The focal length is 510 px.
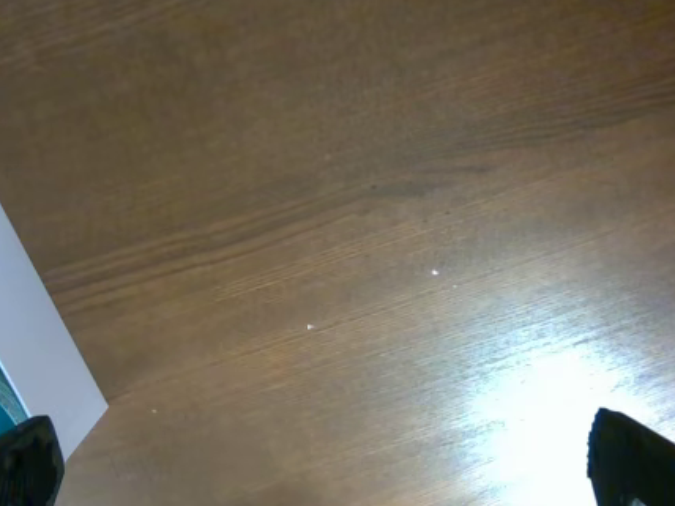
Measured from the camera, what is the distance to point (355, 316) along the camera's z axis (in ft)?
1.263

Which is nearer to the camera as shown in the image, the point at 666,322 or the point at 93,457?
the point at 93,457

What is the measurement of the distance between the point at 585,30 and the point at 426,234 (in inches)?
7.37

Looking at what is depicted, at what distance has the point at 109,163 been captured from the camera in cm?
35.2

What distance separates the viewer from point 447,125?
14.88 inches

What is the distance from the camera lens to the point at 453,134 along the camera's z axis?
1.244ft

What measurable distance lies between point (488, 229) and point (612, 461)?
312mm

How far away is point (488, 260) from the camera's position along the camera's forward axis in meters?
0.393

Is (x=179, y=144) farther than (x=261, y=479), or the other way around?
(x=261, y=479)

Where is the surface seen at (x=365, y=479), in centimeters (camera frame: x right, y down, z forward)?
(2.1, 17.8, 40.0)

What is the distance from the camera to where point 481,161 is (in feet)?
1.259

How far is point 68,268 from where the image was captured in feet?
1.168

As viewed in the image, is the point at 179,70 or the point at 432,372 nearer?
the point at 179,70

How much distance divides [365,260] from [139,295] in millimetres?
167

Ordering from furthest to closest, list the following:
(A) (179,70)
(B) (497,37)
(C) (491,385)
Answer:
1. (C) (491,385)
2. (B) (497,37)
3. (A) (179,70)

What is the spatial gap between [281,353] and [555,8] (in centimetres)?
32.1

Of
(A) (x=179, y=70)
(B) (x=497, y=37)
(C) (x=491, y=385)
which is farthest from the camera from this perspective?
(C) (x=491, y=385)

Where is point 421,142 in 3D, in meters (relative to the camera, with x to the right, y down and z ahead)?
(0.061, -0.080, 0.377)

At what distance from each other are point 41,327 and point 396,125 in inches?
11.06

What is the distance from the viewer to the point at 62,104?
1.130ft

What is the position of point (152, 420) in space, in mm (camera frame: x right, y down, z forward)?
(-140, 126, 375)

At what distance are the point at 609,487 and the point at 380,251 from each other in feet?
0.969

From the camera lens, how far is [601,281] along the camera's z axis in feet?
1.329
